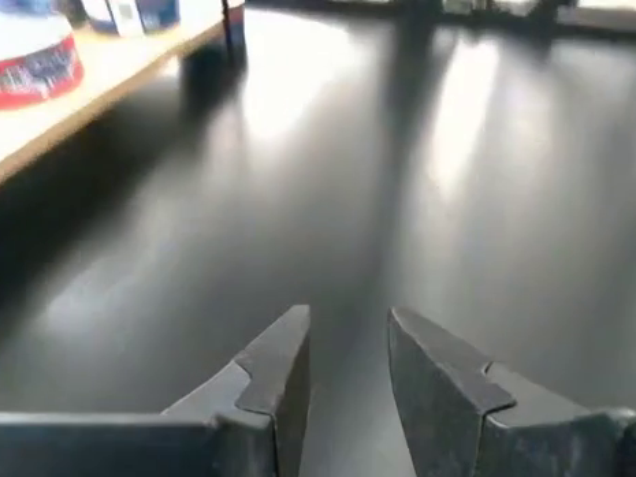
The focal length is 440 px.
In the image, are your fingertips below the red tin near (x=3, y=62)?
yes
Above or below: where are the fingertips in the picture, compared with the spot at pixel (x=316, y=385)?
above
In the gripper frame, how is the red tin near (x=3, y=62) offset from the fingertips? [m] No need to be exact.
0.20 m left; 0.07 m up; 0.19 m forward
